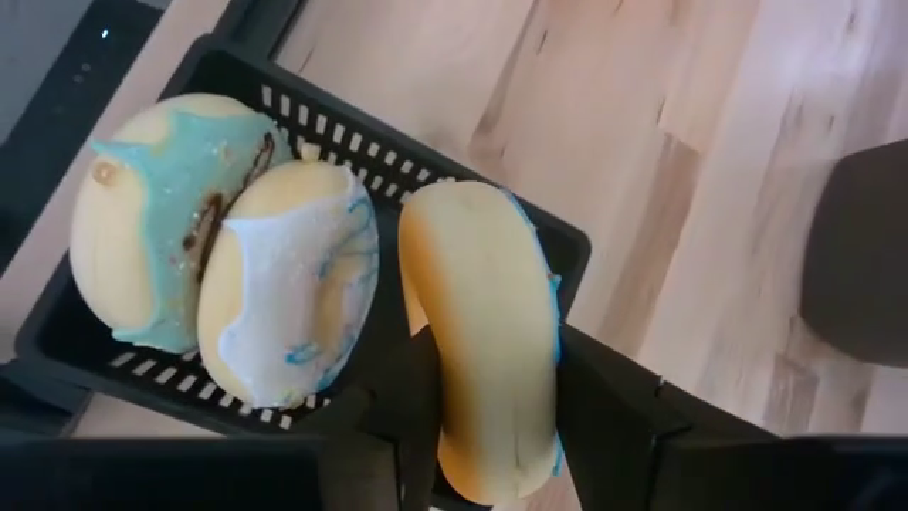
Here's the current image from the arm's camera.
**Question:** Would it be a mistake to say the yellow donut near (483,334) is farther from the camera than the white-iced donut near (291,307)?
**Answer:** yes

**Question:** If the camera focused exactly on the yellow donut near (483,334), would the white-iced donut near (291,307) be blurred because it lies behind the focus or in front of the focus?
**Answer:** behind the focus

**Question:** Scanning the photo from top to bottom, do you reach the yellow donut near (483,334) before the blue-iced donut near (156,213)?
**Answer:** no

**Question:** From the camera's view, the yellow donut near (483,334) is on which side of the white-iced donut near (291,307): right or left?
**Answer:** right

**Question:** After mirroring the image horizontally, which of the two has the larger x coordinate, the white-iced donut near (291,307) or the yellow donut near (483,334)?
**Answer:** the white-iced donut

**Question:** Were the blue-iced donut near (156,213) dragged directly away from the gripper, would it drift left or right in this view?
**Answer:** left

